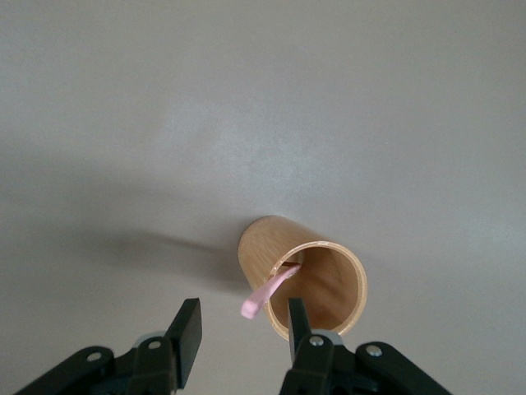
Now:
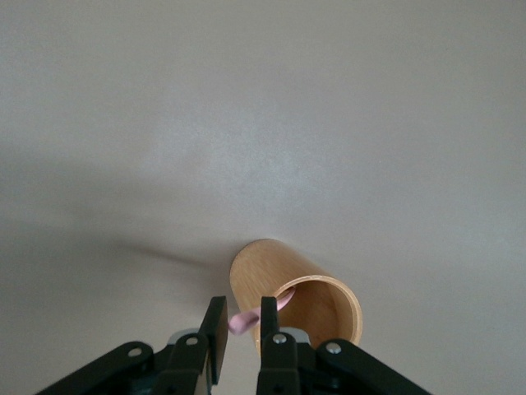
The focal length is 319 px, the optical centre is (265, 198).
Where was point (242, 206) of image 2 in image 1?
[251, 183]
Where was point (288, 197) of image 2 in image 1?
[296, 175]
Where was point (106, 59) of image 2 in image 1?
[121, 35]
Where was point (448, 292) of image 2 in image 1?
[452, 274]
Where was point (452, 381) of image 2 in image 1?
[454, 362]
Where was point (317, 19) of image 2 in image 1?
out of view
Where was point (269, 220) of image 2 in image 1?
[278, 197]
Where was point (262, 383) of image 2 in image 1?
on the gripper
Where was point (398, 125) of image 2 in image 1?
[405, 107]
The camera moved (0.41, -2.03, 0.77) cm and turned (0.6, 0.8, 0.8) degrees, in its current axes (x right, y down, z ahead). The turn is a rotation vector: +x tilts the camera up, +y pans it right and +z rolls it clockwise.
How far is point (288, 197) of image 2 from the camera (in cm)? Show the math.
Same point in image 1: (296, 175)
Lens distortion: small
Without the rotation = (296, 175) rotated by (-0.6, -0.8, -0.8) degrees = (291, 178)
Shift in y = 178 − 197 = -19 px
Pixels from centre = 178 − 198 = -20 px
Depth = (focal length × move down − pixels from centre × move ahead) / shift = (319 × (-2.03) − (-20) × 0.77) / (-19) = (-647.57 − (-15.4)) / (-19) = -632.17 / (-19) = 33.3 cm
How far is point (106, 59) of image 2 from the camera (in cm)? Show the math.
Same point in image 1: (121, 35)
Lens distortion: small
Without the rotation = (121, 35) rotated by (-0.6, -0.8, -0.8) degrees = (114, 40)
Shift in y = 40 − 59 = -19 px
Pixels from centre = 40 − 198 = -158 px
Depth = (focal length × move down − pixels from centre × move ahead) / shift = (319 × (-2.03) − (-158) × 0.77) / (-19) = (-647.57 − (-121.66)) / (-19) = -525.91 / (-19) = 27.7 cm
